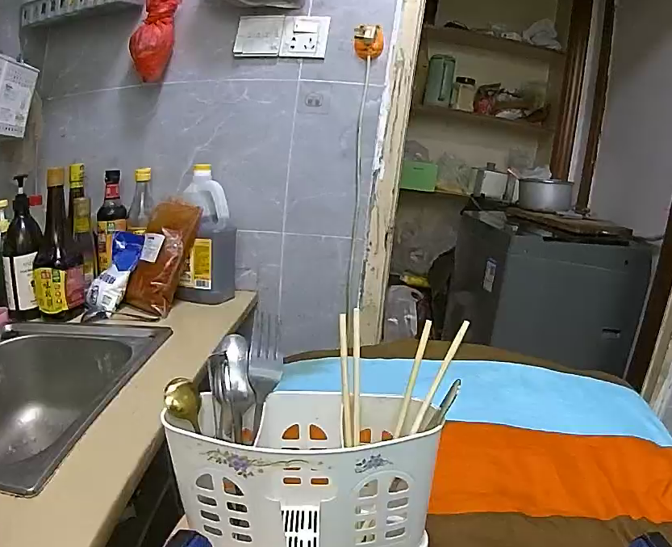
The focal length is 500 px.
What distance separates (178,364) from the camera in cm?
65.7

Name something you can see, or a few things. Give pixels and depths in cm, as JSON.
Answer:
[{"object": "caddy", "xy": [300, 478], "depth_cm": 28.2}]

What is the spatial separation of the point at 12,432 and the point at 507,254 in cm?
123.2

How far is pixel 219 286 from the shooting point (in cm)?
90.1

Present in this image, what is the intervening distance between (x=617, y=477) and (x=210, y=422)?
421mm

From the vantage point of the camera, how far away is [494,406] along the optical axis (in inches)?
22.29

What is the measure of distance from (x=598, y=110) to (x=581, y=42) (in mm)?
356

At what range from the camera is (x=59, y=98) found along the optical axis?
0.91 m

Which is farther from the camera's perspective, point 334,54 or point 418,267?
point 418,267

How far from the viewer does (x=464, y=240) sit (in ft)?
5.59

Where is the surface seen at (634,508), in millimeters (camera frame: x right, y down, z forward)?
(296, 224, 388)

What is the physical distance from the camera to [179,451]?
0.30 m

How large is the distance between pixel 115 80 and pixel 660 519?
1.15m

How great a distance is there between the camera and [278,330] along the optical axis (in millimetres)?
1013

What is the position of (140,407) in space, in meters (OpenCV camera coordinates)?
(-0.235, 0.145, 0.542)

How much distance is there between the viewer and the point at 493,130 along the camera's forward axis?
219.0 centimetres

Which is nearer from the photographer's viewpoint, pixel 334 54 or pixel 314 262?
pixel 334 54

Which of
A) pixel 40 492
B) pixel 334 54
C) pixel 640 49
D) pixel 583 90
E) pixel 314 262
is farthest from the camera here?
pixel 583 90
